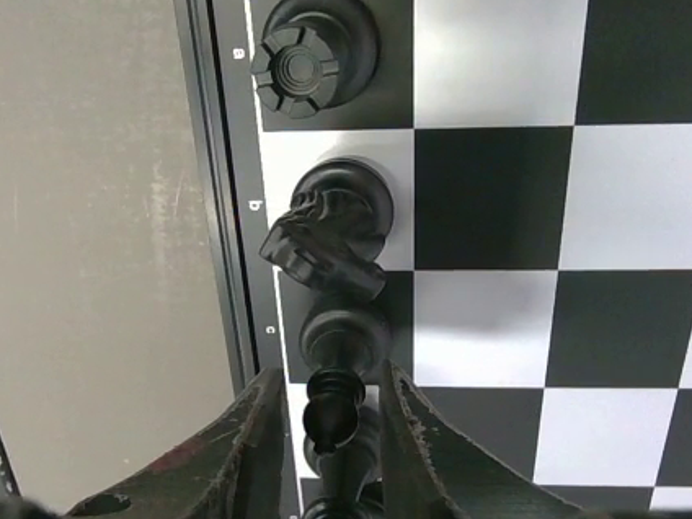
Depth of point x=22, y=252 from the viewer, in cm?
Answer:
Roughly 19.2 cm.
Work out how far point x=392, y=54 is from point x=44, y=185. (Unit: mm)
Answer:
Roughly 107 mm.
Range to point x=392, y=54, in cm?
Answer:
Roughly 14.0 cm.
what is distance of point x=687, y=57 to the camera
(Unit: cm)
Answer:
Roughly 13.5 cm.
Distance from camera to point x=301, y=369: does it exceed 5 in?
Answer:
Yes.
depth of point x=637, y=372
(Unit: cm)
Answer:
Roughly 16.7 cm.
